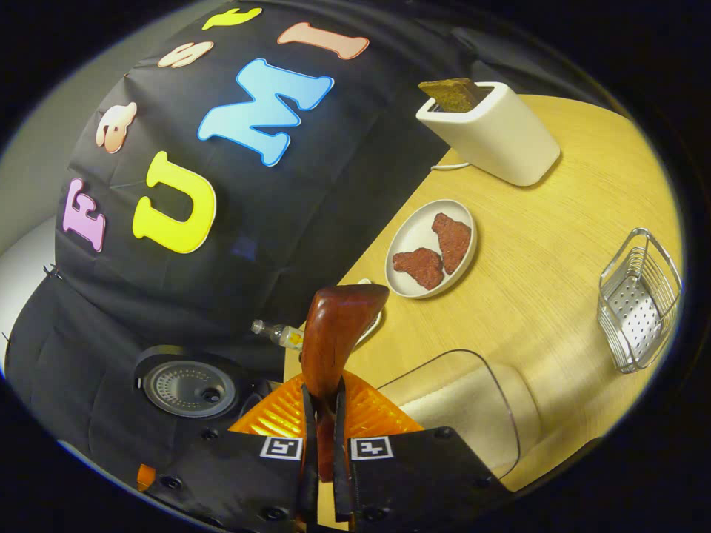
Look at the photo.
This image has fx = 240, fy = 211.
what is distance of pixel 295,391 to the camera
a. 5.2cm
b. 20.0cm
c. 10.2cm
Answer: c.
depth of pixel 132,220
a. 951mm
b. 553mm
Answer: b.
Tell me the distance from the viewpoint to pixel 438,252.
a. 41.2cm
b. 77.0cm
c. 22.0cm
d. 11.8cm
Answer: a.
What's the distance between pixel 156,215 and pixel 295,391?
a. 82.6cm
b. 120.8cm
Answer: a.
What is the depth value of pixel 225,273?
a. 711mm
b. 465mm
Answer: a.
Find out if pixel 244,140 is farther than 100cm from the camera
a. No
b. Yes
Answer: a.
